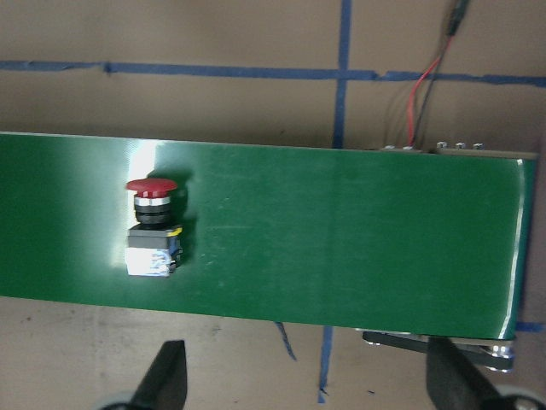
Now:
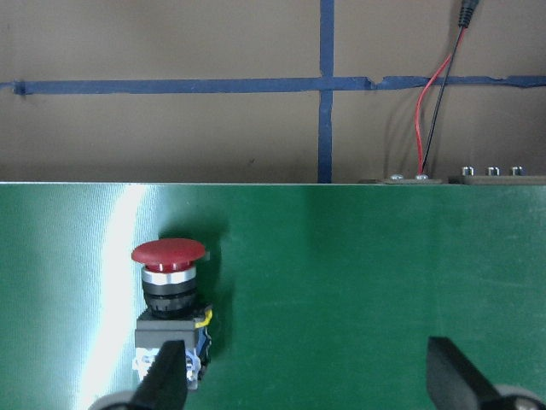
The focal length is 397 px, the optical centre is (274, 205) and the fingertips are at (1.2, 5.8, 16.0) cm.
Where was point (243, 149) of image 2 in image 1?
[276, 122]
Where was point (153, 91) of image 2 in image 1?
[208, 74]
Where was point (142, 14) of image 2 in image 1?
[201, 14]
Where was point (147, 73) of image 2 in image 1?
[204, 60]
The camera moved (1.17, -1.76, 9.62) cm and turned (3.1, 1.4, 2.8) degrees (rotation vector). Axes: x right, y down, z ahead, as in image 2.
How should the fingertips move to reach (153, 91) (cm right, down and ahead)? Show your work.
In image 1: (208, 74)
Lens distortion: small
Corrected for the turn = (208, 74) rotated by (-3.1, -1.4, -2.8) degrees = (193, 100)
Shift in x = 193 − 153 = 40 px
Pixels from centre = 193 − 274 = -81 px
Depth = (focal length × move right − pixels from centre × move ahead) / shift = (397 × 1.17 − (-81) × 9.62) / 40 = (464.49 − (-779.22)) / 40 = 1243.71 / 40 = 31.1 cm
Right of the camera = (x − centre x) × depth / focal length = (153 − 274) × 31.1 / 397 = -9.5 cm
Down from the camera = (y − centre y) × depth / focal length = (91 − 205) × 31.1 / 397 = -8.9 cm
From the fingertips = (right, down, depth) − fingertips = (-9.5, -8.9, 31.1) − (1.2, 5.8, 16.0) = (-10.7, -14.7, 15.1) cm
Between the fingers? no
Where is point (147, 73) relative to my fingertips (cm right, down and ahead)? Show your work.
In image 1: (204, 60)
Lens distortion: small
Corrected for the turn = (204, 60) rotated by (-3.1, -1.4, -2.8) degrees = (189, 87)
Shift in x = 189 − 147 = 42 px
Pixels from centre = 189 − 274 = -85 px
Depth = (focal length × move right − pixels from centre × move ahead) / shift = (397 × 1.17 − (-85) × 9.62) / 42 = (464.49 − (-817.7)) / 42 = 1282.19 / 42 = 30.5 cm
Right of the camera = (x − centre x) × depth / focal length = (147 − 274) × 30.5 / 397 = -9.8 cm
Down from the camera = (y − centre y) × depth / focal length = (73 − 205) × 30.5 / 397 = -10.1 cm
From the fingertips = (right, down, depth) − fingertips = (-9.8, -10.1, 30.5) − (1.2, 5.8, 16.0) = (-11.0, -15.9, 14.5) cm
Between the fingers? no
